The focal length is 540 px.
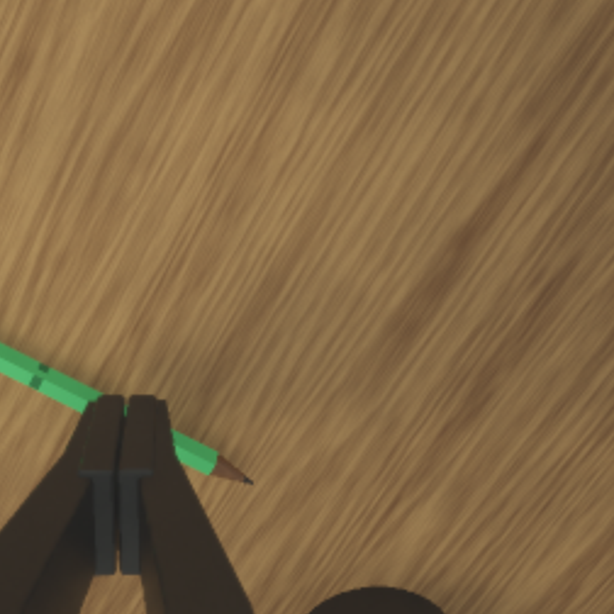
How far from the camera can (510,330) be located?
0.160 meters

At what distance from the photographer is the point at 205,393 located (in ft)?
0.488

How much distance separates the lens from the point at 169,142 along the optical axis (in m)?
0.123

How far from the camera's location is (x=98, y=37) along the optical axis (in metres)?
0.111

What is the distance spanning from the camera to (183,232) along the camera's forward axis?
13.2 centimetres

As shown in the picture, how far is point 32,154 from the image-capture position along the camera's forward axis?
0.381ft

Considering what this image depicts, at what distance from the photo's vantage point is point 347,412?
16.0 centimetres
